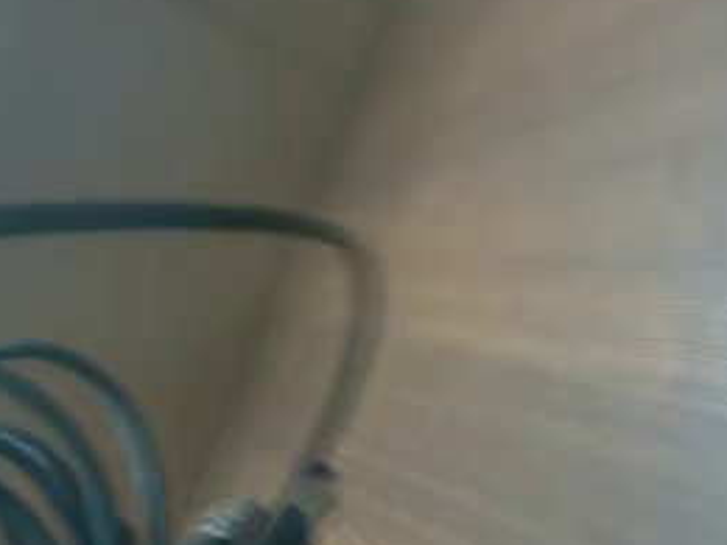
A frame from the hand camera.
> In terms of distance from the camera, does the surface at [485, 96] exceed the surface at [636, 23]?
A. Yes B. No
A.
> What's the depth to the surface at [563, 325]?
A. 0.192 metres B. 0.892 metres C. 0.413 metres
C.
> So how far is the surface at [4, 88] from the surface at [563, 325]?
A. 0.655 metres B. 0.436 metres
A.
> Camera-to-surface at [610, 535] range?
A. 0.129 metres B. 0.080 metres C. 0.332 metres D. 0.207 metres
C.
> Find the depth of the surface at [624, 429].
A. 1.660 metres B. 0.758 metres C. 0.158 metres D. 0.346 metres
D.
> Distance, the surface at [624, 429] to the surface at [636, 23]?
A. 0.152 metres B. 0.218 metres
B.
